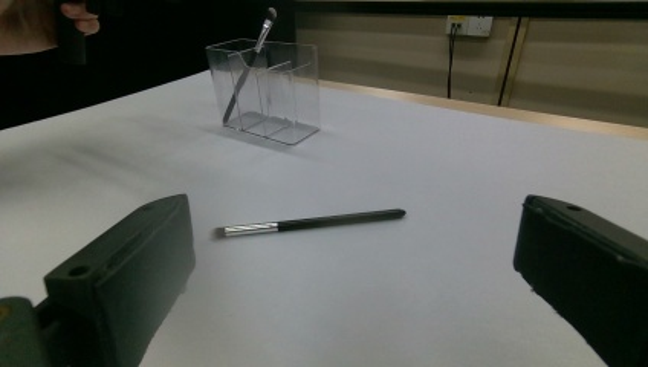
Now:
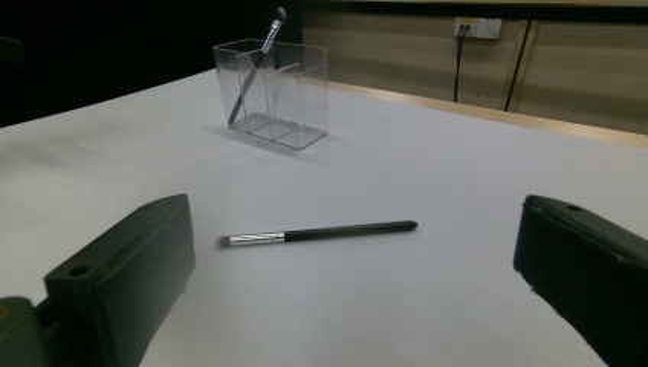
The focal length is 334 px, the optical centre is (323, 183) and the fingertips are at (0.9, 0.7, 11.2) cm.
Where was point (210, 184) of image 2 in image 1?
[205, 179]
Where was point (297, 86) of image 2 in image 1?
[289, 84]
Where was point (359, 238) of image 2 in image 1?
[350, 227]
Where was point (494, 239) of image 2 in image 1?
[482, 226]
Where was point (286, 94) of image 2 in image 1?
[278, 92]
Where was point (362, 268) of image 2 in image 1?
[353, 254]
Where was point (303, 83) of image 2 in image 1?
[295, 81]
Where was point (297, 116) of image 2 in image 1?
[289, 114]
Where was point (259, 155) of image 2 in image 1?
[253, 151]
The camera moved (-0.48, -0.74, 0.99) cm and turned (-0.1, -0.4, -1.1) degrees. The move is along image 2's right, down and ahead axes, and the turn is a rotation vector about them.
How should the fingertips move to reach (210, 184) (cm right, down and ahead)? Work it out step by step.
In image 1: (205, 179)
Lens distortion: small
With the camera's turn undone = (205, 179) rotated by (0.1, 0.4, 1.1) degrees = (208, 176)
Parallax in y = 176 - 184 = -8 px, too small to triangulate
Estimated depth ≈ 32.0 cm
Right of the camera = (x - centre x) · depth / focal length = (210 - 323) · 32.0 / 334 = -10.8 cm
Down from the camera = (y - centre y) · depth / focal length = (184 - 183) · 32.0 / 334 = 0.1 cm
Offset = (right, down, depth) - fingertips = (-10.8, 0.1, 32.0) - (0.9, 0.7, 11.2) = (-11.7, -0.6, 20.8) cm
Would closing now pinch that exact spot? no
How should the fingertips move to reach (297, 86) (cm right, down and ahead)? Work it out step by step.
In image 1: (289, 84)
Lens distortion: small
With the camera's turn undone = (289, 84) rotated by (0.1, 0.4, 1.1) degrees = (293, 83)
Parallax in x = 293 - 297 = -4 px, too small to triangulate
Estimated depth ≈ 33.7 cm
Right of the camera = (x - centre x) · depth / focal length = (297 - 323) · 33.7 / 334 = -2.6 cm
Down from the camera = (y - centre y) · depth / focal length = (86 - 183) · 33.7 / 334 = -9.8 cm
Offset = (right, down, depth) - fingertips = (-2.6, -9.8, 33.7) - (0.9, 0.7, 11.2) = (-3.5, -10.5, 22.5) cm
Would closing now pinch that exact spot? no
